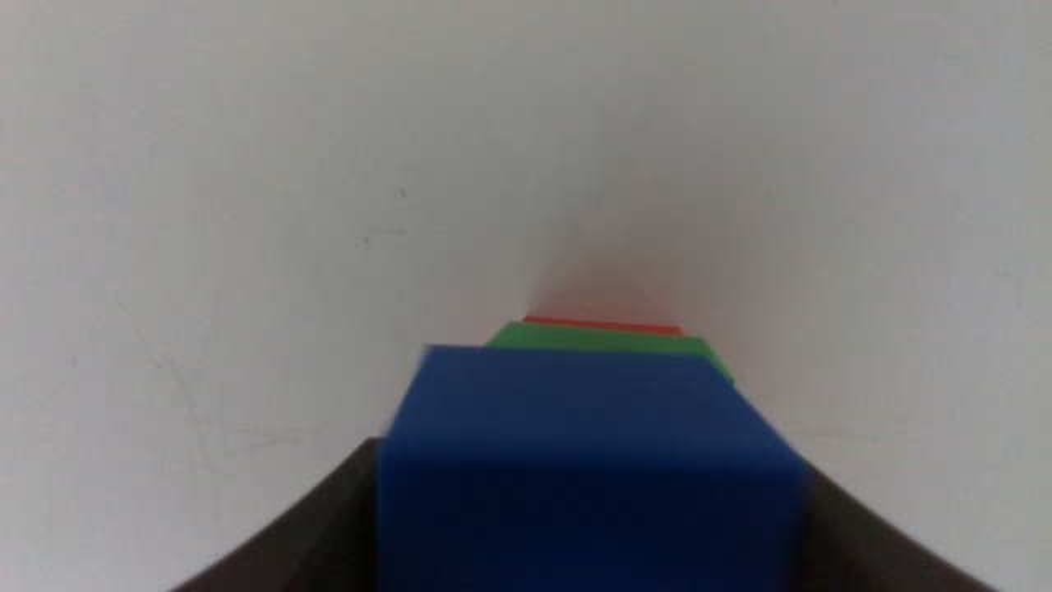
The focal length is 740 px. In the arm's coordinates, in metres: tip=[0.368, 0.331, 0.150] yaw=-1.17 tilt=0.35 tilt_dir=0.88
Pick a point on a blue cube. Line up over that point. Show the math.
Blue cube: at (589, 471)
Going straight down, the gripper lands at: (567, 492)
Gap right in the image: about 0.004 m
Gap up in the image: about 0.008 m
Image right, in the arm's axes = (cos(yaw), sin(yaw)) = (cos(-1.17), sin(-1.17)) = (0.390, -0.921)
Image up, in the arm's axes = (-sin(yaw), cos(yaw)) = (0.921, 0.390)
Move = gap right * image right + gap up * image up = 0.004 * (0.390, -0.921) + 0.008 * (0.921, 0.390) = (0.009, -0.001) m
New position = tip + move = (0.368, 0.331) + (0.009, -0.001) = (0.377, 0.330) m
Distance to move = sqrt(0.009^2 + (-0.001)^2) = 0.009 m
Already lined up (within 0.02 m)? 0.009 < 0.02, so yes
